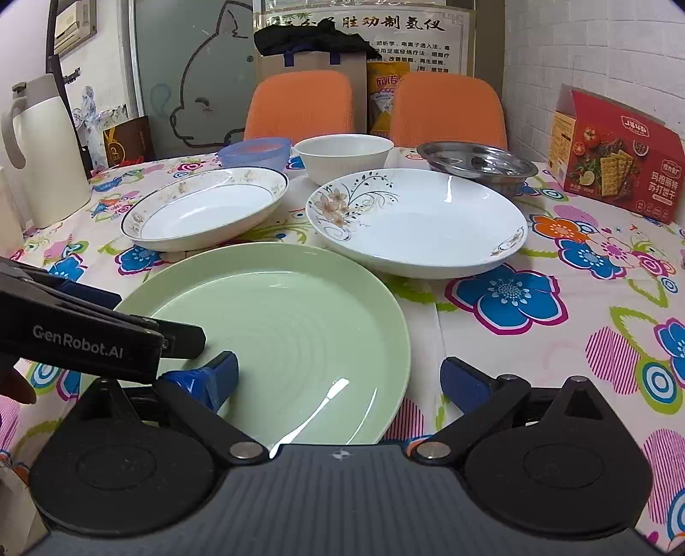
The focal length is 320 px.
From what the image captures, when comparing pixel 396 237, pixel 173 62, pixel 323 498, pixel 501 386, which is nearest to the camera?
pixel 323 498

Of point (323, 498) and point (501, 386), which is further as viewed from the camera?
point (501, 386)

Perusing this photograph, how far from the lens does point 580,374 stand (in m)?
0.142

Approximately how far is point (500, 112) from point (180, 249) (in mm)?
987

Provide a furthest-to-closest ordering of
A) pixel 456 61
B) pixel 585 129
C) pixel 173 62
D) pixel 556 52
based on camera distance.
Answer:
pixel 173 62 > pixel 456 61 > pixel 556 52 > pixel 585 129

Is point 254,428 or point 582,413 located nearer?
point 582,413

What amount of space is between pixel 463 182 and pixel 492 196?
37mm

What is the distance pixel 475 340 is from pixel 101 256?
0.347 meters

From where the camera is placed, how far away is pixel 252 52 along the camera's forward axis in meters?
1.190

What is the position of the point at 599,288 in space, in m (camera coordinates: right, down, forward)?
(0.211, 0.007, 0.201)

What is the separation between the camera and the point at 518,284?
21.1 cm

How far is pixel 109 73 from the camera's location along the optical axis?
1.239m

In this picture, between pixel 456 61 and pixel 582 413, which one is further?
pixel 456 61

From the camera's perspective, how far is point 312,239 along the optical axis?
0.269 metres

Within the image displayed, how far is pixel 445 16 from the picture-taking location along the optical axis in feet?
3.118

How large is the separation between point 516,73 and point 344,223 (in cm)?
120.5

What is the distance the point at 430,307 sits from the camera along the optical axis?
197mm

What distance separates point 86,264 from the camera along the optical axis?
25.4 centimetres

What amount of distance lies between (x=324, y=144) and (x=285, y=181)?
12.1 cm

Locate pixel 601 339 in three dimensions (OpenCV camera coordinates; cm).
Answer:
(17.4, 4.0, 15.9)

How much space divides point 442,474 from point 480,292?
17.7 cm

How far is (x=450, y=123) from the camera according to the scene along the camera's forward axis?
0.848 metres

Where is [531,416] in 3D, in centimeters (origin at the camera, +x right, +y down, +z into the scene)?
(5.7, 4.1, 7.8)
